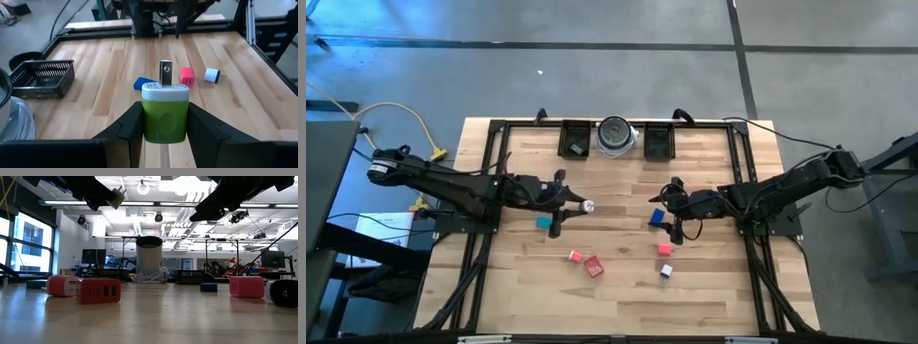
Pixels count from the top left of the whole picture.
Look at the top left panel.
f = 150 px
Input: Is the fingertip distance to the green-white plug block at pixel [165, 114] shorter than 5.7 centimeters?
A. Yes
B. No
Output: A
